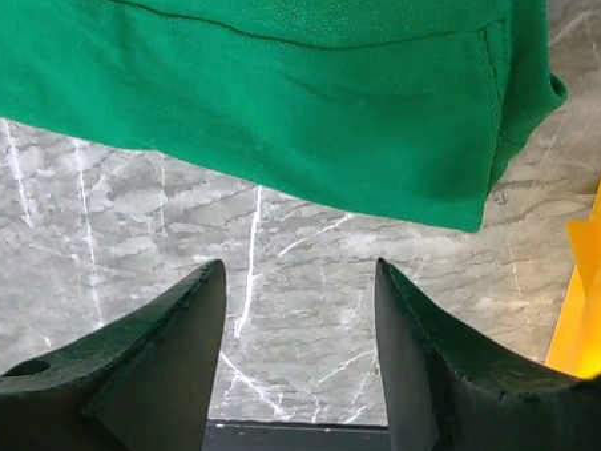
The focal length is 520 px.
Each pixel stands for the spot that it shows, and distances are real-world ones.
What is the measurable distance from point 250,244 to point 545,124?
0.428 ft

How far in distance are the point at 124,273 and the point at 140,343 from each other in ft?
0.620

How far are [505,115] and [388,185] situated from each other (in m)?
0.041

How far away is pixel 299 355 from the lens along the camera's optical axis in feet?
0.980

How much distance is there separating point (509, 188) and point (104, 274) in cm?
19.9

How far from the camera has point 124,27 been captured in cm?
15.0

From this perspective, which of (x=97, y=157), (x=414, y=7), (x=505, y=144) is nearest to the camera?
(x=414, y=7)

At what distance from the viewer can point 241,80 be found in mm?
152

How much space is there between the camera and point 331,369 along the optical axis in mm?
304

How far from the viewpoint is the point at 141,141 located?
0.582 feet

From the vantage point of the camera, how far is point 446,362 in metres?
0.078

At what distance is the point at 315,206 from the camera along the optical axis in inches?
8.43

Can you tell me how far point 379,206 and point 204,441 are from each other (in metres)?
0.299

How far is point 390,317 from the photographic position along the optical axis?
0.377 ft

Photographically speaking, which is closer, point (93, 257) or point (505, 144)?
point (505, 144)

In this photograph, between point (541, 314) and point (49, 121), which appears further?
point (541, 314)

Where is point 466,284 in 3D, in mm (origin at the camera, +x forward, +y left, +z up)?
(234, -75, -26)

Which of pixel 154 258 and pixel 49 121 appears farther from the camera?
pixel 154 258

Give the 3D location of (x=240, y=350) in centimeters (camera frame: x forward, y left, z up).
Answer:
(30.3, 3.4, -7.1)

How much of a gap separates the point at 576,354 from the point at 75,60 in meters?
0.180

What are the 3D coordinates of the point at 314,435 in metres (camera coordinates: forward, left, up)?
(0.369, -0.010, -0.147)

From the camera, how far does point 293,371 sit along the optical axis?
1.025ft

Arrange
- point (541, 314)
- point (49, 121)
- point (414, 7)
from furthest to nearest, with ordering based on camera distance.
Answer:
point (541, 314) → point (49, 121) → point (414, 7)
